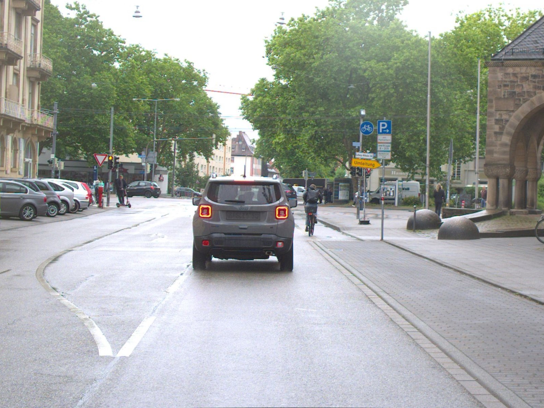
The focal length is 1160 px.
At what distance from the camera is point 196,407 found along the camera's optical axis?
7.85 metres

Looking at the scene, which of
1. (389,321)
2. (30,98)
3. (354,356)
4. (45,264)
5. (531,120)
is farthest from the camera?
(30,98)

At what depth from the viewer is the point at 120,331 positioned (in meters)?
11.9

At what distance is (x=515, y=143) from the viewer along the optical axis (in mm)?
47524

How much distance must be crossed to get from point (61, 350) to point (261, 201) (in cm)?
967

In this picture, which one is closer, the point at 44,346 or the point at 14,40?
the point at 44,346

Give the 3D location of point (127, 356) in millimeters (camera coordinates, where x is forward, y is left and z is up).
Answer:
(10129, 1255, -1315)

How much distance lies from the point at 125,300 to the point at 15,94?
53.9 metres

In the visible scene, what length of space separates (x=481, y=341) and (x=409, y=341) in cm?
72

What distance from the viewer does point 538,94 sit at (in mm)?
47075

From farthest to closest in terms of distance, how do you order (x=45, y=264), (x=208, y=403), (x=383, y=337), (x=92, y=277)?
(x=45, y=264), (x=92, y=277), (x=383, y=337), (x=208, y=403)

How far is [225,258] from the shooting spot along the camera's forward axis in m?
20.8

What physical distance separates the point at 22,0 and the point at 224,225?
50.9m

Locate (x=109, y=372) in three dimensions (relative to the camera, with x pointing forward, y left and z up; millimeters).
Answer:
(9278, 1291, -1333)

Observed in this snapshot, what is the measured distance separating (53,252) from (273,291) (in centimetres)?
904

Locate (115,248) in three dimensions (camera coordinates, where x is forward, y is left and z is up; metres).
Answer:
(26.27, 3.52, -0.98)

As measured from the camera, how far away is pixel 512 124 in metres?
47.5

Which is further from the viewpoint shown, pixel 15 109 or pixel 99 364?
pixel 15 109

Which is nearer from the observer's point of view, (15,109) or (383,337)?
(383,337)

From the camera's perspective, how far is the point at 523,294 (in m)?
16.8

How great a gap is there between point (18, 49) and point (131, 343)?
5421cm

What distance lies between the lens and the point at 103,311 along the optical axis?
1336 cm

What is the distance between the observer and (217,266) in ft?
66.8
